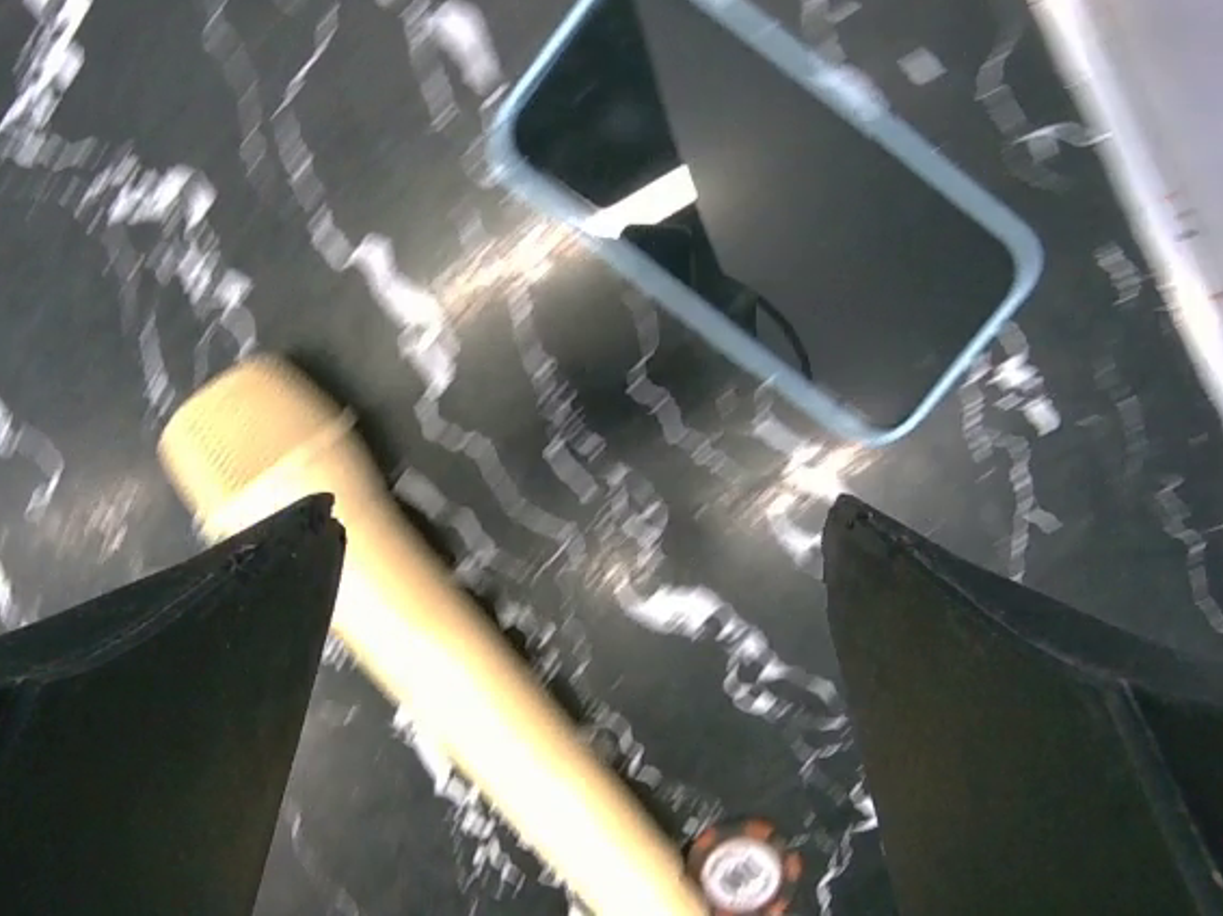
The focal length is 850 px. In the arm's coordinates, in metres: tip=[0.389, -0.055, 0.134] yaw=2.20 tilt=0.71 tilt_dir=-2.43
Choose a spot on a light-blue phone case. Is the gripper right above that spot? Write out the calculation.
Light-blue phone case: at (545, 72)
Going straight down, the gripper lands at: (609, 410)
Error right in the image ≈ -0.019 m
Error up in the image ≈ 0.101 m
Image right, in the arm's axes = (cos(yaw), sin(yaw)) = (cos(2.20), sin(2.20)) = (-0.589, 0.808)
Image up, in the arm's axes = (-sin(yaw), cos(yaw)) = (-0.808, -0.589)
Move = error right * image right + error up * image up = -0.019 * (-0.589, 0.808) + 0.101 * (-0.808, -0.589) = (-0.070, -0.075) m
Goal = tip + move = (0.389, -0.055) + (-0.070, -0.075) = (0.319, -0.130) m
Length of the move = sqrt((-0.070)^2 + (-0.075)^2) = 0.103 m
Lined up (within 0.02 m)? 0.103 >= 0.02, so no
